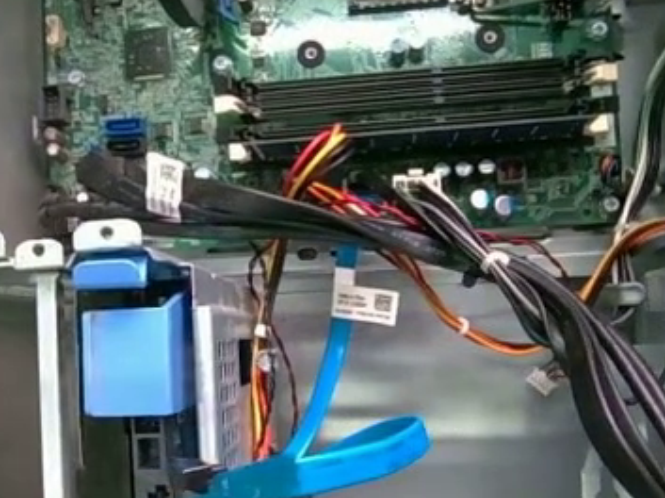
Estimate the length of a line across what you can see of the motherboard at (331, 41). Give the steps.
Physical span ≈ 24.3 cm
Endpoints: (46, 41), (618, 41)
Span in the image = 618 − 46 = 572 px
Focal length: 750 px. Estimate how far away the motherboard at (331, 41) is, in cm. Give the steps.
Depth = focal length × physical span / span in the image = 750 × 24.3 / 572 = 31.9 cm
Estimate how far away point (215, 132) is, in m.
0.307
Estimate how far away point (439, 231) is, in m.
0.254
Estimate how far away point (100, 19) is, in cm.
33.1
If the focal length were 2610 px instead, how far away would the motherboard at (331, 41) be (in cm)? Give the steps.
Depth = focal length × physical span / span in the image = 2610 × 24.3 / 572 = 110.9 cm
